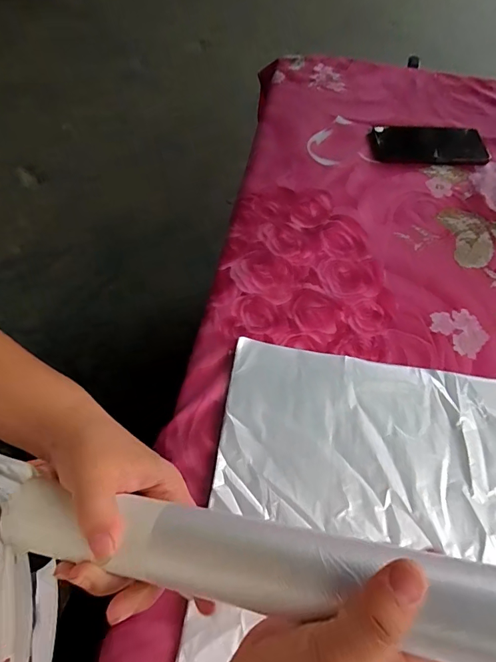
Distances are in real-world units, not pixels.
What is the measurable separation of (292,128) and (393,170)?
161mm

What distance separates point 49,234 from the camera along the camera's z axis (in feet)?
4.186

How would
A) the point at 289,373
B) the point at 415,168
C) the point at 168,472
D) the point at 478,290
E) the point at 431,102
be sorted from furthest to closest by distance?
1. the point at 431,102
2. the point at 415,168
3. the point at 478,290
4. the point at 289,373
5. the point at 168,472

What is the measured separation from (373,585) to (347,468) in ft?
0.664

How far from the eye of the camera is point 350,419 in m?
0.388

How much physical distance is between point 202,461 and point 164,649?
134 millimetres

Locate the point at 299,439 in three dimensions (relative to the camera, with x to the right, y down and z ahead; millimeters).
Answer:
(48, 100, 376)

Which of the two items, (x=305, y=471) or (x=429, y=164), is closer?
(x=305, y=471)

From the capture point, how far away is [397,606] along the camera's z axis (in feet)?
0.527

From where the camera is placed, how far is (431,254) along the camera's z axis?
493 mm

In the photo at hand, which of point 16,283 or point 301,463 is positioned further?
point 16,283

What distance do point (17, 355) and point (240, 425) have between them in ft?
0.624

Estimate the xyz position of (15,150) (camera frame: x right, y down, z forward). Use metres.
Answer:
(-0.702, -0.546, 1.278)

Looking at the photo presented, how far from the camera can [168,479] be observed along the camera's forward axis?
25.3 cm

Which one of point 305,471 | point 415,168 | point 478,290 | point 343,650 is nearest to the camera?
point 343,650

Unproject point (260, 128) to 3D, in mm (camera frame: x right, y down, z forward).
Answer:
(20, -307, 624)

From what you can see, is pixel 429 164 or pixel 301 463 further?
pixel 429 164

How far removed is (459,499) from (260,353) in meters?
0.222

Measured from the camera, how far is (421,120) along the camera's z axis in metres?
0.612

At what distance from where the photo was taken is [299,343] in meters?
0.432

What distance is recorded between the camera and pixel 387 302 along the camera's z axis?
0.459 metres

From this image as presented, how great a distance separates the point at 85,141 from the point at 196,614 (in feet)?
4.893

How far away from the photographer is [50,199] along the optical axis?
1.356m
